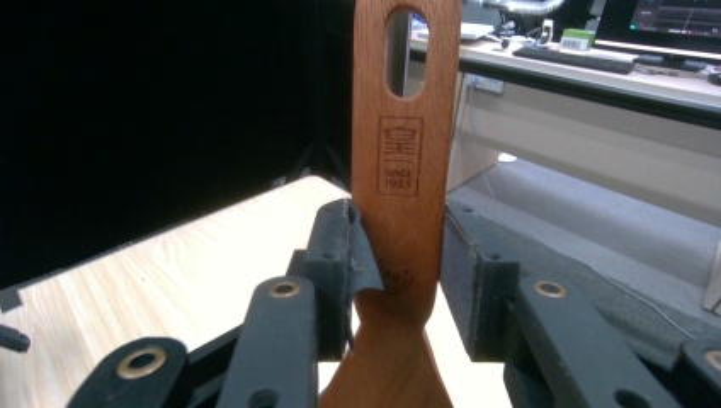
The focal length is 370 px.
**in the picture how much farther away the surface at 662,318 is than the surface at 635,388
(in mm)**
1271 millimetres

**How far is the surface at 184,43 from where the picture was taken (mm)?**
893 millimetres

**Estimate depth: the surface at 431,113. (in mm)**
89 millimetres

